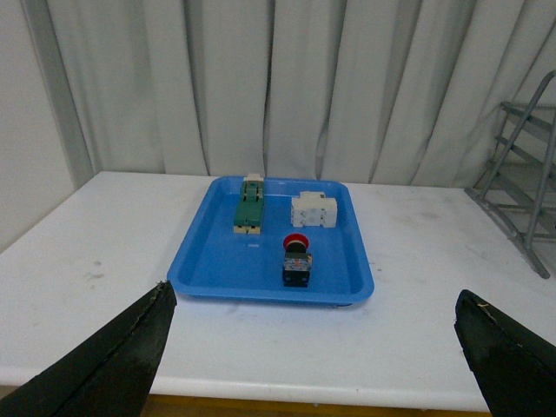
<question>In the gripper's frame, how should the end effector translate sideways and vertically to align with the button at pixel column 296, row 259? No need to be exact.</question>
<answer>0.02 m right, then 0.22 m down</answer>
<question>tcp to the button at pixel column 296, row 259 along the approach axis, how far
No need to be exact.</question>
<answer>0.31 m</answer>
